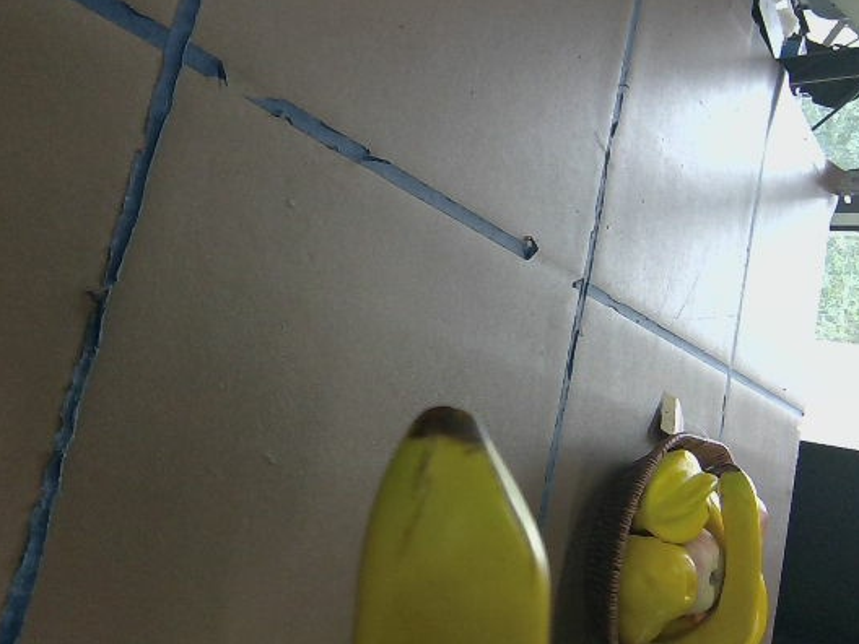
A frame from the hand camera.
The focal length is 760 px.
Suppose a cable pulls the starfruit at <672, 508> and the banana at <453, 591> toward the lens at the same speed. Does the banana at <453, 591> arrive first?
1. yes
2. no
Answer:
1.
If the photo were cut vertically halfway between the banana at <453, 591> and the starfruit at <672, 508>, would the starfruit at <672, 508> be on the left or right piece?
1. left
2. right
Answer:
2.
Is the strip of image to the left of the starfruit at <672, 508> wider than the strip to its right?
1. yes
2. no
Answer:
1.
